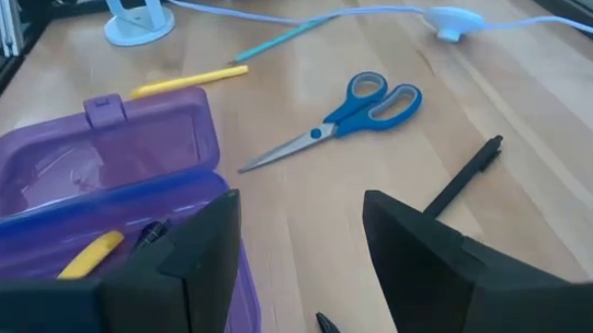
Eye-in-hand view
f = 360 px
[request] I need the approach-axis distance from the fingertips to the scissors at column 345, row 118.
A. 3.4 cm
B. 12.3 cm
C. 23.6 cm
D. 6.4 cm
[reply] C
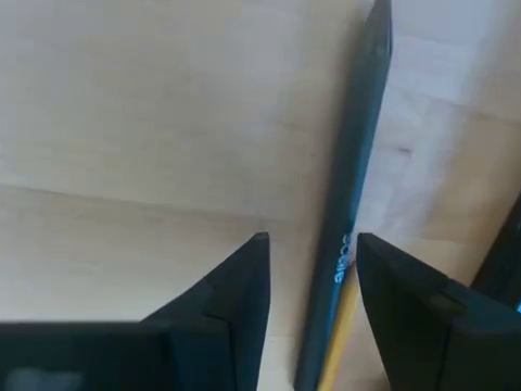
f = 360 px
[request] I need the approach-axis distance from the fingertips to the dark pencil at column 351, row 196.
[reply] 0.8 cm
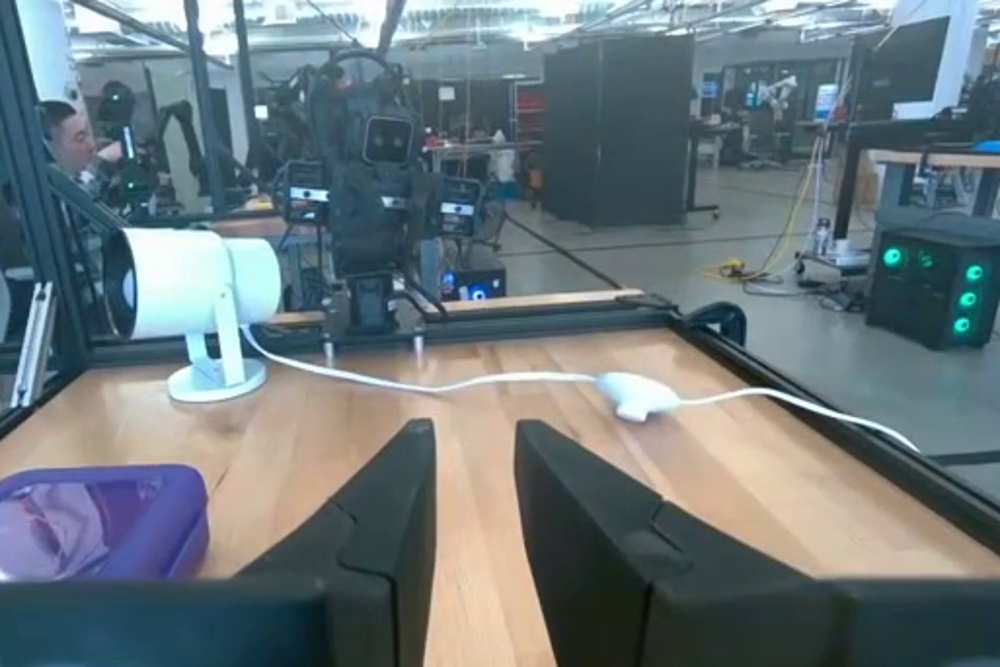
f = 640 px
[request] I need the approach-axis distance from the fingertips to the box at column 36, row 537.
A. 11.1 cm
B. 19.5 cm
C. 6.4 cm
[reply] B
